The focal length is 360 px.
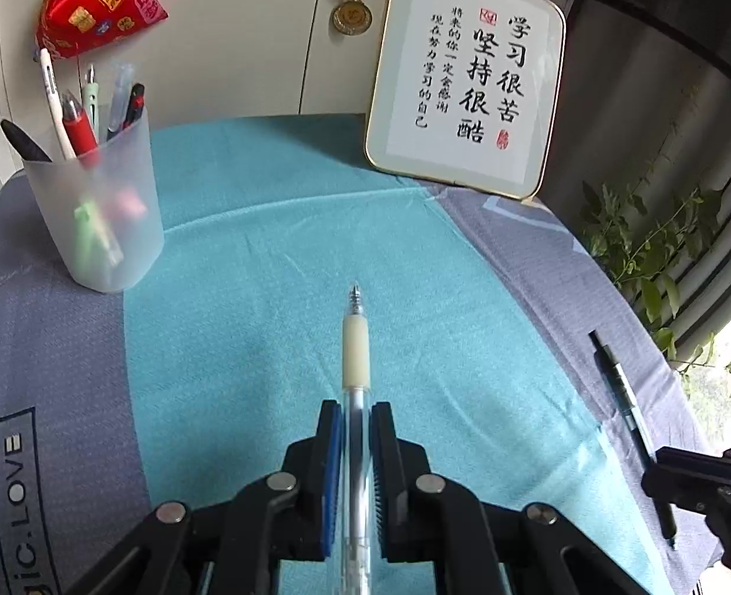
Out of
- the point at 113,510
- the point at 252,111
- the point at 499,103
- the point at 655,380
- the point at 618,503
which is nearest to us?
the point at 113,510

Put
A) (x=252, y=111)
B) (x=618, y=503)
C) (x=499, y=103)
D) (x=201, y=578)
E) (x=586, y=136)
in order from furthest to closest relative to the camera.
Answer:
1. (x=586, y=136)
2. (x=252, y=111)
3. (x=499, y=103)
4. (x=618, y=503)
5. (x=201, y=578)

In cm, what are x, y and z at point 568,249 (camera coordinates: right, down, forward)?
(20.1, -5.0, 31.5)

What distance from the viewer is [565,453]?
173 millimetres

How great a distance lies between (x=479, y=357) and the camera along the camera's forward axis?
0.208m

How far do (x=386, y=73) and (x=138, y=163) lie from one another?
0.737 feet

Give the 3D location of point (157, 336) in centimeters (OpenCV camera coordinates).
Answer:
(-11.2, 1.9, 17.0)

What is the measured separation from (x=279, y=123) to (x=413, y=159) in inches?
6.18

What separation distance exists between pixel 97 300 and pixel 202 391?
0.096m

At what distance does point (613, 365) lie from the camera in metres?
0.146

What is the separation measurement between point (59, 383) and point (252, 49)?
21.07 inches

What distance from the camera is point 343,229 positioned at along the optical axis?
0.835 ft

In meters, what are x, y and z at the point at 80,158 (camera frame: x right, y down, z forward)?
(-0.127, -0.066, 0.116)

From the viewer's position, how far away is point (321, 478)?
78mm

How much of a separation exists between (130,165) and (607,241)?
61.4 centimetres

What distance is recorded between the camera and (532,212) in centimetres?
34.2

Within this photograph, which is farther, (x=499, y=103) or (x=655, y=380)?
(x=499, y=103)

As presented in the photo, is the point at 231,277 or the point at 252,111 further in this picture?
the point at 252,111

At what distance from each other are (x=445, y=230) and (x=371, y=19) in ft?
1.417

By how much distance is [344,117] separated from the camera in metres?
0.393

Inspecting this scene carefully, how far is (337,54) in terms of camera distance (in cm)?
50.8

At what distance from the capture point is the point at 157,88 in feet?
1.398

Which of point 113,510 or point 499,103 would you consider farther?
point 499,103
